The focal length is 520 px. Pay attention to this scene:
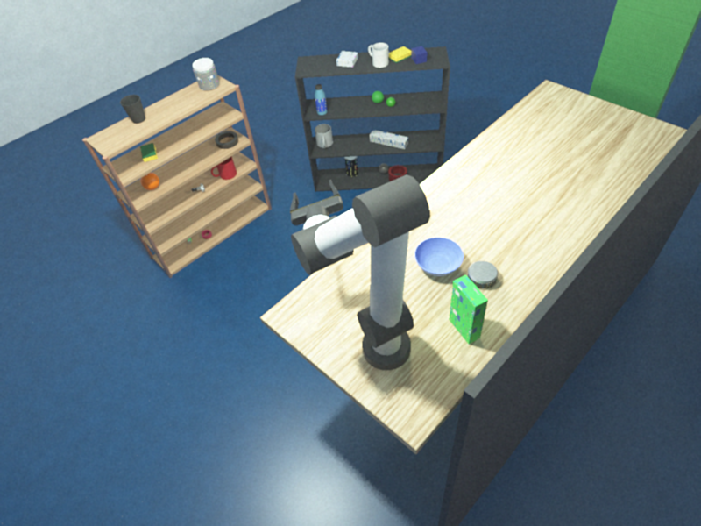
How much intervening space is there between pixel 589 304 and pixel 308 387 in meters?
1.142

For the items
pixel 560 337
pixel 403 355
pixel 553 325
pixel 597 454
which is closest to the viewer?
pixel 553 325

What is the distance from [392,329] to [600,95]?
1735mm

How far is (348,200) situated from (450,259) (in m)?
1.254

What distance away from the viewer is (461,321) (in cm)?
136.9

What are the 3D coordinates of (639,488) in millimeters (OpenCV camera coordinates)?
(961, 751, 1735)

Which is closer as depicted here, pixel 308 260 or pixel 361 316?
pixel 308 260

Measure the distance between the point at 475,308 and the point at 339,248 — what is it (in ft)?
1.327

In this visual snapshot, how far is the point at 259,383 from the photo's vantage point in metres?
2.096

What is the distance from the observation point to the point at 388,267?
3.406ft

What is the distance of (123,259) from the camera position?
102.26 inches

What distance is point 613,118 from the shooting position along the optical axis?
6.428 ft

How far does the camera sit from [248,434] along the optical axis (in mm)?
1963

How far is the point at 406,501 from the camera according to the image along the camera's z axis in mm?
1768

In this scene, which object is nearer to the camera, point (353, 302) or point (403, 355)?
point (403, 355)

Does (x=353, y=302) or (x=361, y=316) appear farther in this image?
(x=353, y=302)

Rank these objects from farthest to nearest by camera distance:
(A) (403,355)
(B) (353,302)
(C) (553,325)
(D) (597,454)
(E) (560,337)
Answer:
(D) (597,454) → (B) (353,302) → (A) (403,355) → (E) (560,337) → (C) (553,325)

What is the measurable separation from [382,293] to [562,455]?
114.7 cm

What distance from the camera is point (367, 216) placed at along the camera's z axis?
0.915 m

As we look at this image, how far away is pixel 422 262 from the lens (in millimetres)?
1570

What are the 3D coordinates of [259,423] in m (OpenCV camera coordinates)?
(-0.345, 0.612, 1.986)

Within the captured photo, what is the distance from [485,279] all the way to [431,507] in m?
0.825

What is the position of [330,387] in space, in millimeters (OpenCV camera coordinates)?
(-78, 490, 2061)
